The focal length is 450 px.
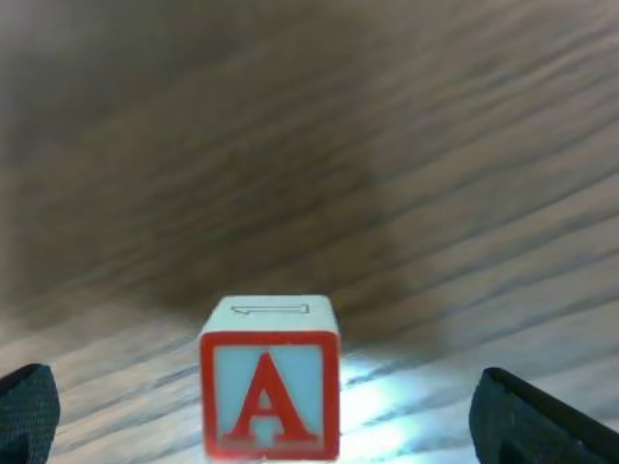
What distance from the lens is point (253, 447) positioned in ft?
0.30

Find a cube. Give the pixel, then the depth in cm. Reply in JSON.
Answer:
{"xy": [271, 395], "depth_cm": 9.2}

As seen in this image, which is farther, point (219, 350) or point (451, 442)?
point (451, 442)

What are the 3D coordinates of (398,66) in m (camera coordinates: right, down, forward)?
(0.022, -0.043, 0.119)

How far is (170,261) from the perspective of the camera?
0.397 ft

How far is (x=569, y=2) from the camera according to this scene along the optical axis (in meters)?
0.12

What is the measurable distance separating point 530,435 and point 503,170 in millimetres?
68

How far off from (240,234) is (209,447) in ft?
0.17

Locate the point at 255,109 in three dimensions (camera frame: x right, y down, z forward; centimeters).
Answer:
(-1.4, -3.2, 11.8)

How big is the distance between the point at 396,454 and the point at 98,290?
0.10 m

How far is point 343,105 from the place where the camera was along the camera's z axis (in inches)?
4.70

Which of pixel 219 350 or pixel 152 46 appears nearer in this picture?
pixel 219 350

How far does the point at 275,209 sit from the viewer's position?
0.397 ft

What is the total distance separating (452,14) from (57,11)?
0.10 m

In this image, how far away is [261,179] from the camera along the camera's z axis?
0.394 ft

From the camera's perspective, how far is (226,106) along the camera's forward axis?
0.12 meters

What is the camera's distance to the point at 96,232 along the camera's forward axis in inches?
4.70

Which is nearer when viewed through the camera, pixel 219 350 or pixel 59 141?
pixel 219 350
